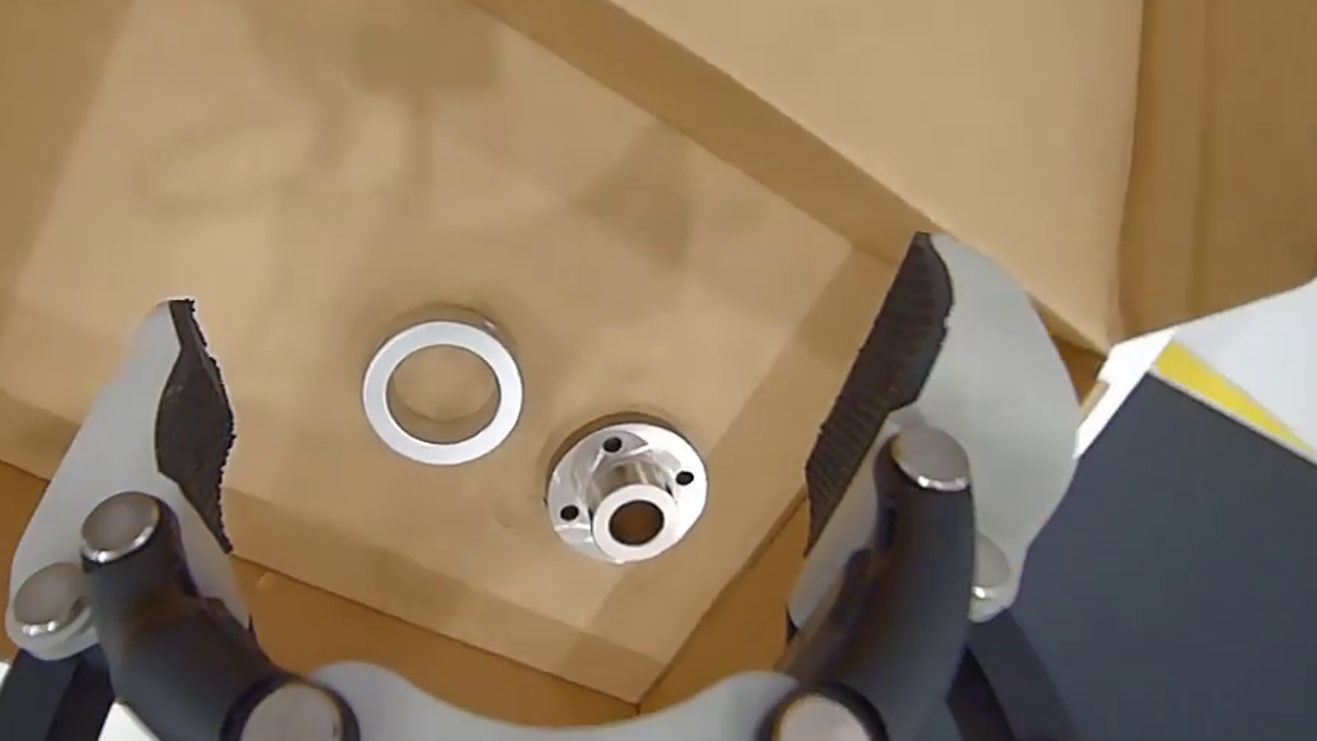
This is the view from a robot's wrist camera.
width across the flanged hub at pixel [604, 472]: 5.5 cm
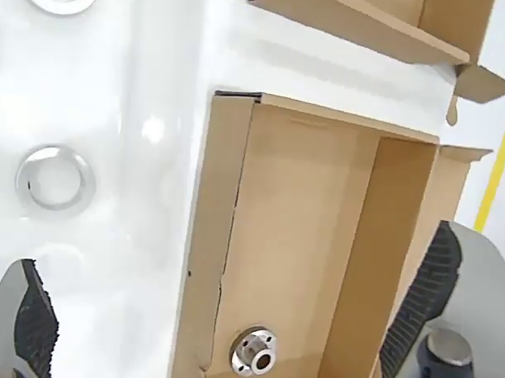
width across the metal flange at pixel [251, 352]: 4.8 cm
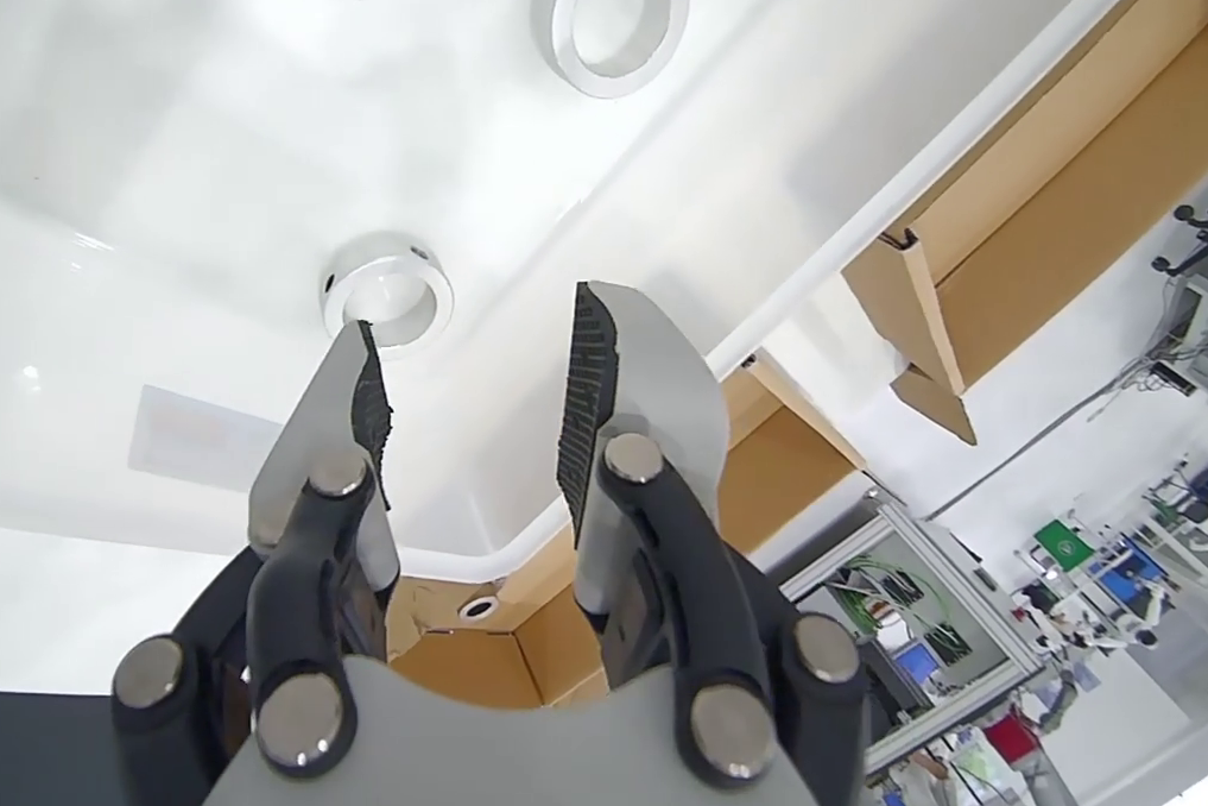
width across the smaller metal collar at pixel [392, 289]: 4.8 cm
